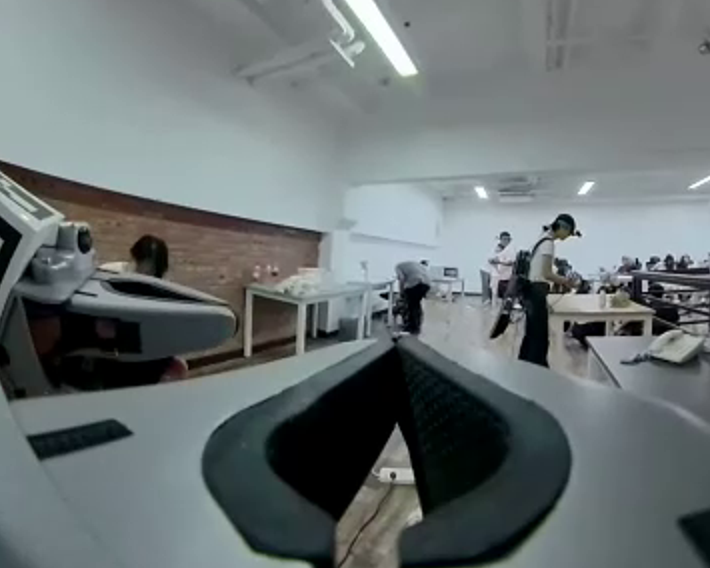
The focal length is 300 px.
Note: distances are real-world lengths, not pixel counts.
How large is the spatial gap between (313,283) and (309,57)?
6.866ft

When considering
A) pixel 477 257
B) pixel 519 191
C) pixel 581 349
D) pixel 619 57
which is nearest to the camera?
pixel 619 57

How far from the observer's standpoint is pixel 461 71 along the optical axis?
9.331 feet

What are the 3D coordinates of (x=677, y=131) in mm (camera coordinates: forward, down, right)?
(1886, -1380, 3497)

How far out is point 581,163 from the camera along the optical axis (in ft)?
8.290

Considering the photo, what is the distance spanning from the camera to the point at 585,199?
523.0 centimetres

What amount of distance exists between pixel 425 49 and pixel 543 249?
8.082 ft

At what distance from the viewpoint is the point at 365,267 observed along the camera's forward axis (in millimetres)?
4867

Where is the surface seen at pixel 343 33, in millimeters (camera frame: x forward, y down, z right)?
(1686, -1770, -146)

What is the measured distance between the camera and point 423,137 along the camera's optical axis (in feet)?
11.045

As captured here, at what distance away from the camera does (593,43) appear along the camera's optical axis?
1970 millimetres

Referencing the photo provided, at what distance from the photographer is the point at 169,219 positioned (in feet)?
7.775

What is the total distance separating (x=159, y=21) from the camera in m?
1.698

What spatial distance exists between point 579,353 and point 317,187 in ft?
12.747

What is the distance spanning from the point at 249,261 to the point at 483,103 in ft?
10.700

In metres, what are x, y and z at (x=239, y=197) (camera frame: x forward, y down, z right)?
(2.839, -0.799, -1.158)

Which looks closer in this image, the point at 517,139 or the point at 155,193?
the point at 155,193

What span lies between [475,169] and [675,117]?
2.485 metres

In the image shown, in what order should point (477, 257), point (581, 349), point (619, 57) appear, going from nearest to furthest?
point (619, 57) < point (581, 349) < point (477, 257)

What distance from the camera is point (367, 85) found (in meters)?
3.231

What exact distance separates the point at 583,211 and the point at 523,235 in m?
1.446

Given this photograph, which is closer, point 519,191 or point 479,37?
point 479,37
